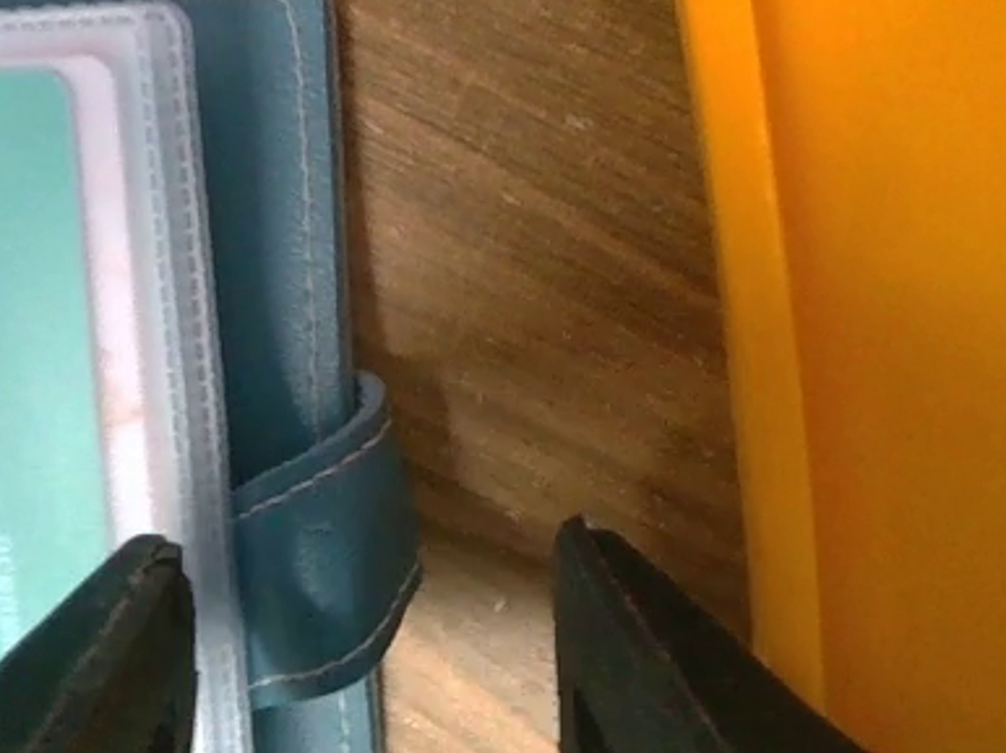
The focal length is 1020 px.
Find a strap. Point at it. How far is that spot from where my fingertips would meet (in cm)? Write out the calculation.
Where the fingertips would meet: at (373, 591), depth ≈ 9.6 cm
Strap: at (327, 522), depth ≈ 10.0 cm
Forward = object depth - fingertip depth = 10.0 - 9.6 = 0.4 cm
Right of the fingertips ≈ -0.5 cm
Down from the fingertips ≈ -0.5 cm
Distance = √(forward² + right² + down²) = √(0.4² + (-0.5)² + (-0.5)²) = 0.8 cm
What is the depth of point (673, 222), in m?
0.098
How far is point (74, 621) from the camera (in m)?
0.075
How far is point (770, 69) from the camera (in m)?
0.063
